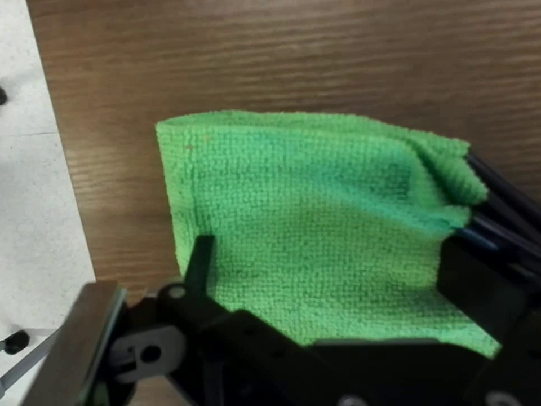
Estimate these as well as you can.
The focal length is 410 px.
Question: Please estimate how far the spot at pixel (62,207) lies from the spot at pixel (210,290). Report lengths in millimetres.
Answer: About 984 millimetres.

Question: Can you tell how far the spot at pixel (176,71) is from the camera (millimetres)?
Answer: About 155 millimetres.

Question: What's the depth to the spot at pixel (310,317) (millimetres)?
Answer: About 156 millimetres.

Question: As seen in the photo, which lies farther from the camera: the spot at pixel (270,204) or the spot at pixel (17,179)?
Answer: The spot at pixel (17,179).

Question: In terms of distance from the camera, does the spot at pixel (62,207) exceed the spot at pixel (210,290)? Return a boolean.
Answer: True

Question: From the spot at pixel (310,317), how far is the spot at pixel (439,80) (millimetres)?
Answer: About 96 millimetres.

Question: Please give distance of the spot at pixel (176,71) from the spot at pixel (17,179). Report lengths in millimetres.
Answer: About 1003 millimetres.

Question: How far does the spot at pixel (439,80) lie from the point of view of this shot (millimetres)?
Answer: About 142 millimetres.

